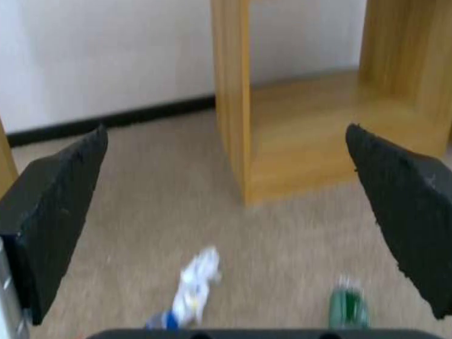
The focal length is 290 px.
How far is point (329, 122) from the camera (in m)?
0.81
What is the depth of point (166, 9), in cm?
100.8
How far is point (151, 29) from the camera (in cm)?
102.3
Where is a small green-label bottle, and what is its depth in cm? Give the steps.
Location: (348, 306)
Edge pixels: (329, 303), (366, 302)
Apparent size = sqrt((366 - 329)**2 + (303 - 302)**2) = 37 px
Real size ~ 5.9 cm
Distance from the camera = focal length * real size / apparent size = 290 * 5.9 / 37 = 46.2 cm
